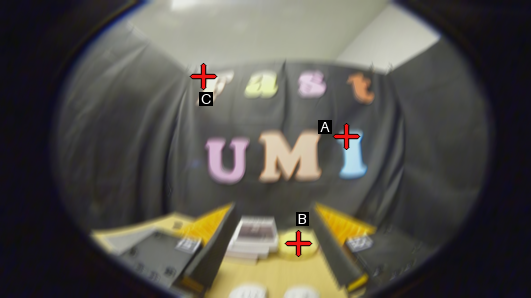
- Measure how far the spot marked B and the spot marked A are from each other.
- 74.4 cm
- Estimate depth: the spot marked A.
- 83.0 cm
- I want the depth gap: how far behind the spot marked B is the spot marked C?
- 73.8 cm
